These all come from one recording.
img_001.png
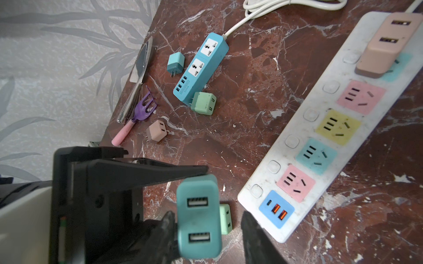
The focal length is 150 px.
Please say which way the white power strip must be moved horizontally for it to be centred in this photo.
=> Left.
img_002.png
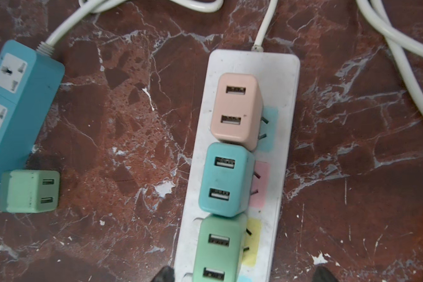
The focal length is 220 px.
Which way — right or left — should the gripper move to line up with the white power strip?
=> Right.
